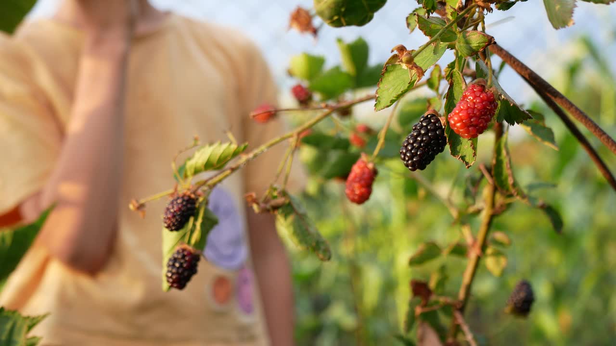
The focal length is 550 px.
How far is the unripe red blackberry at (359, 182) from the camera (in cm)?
40.1
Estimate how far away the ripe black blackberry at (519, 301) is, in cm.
48.4
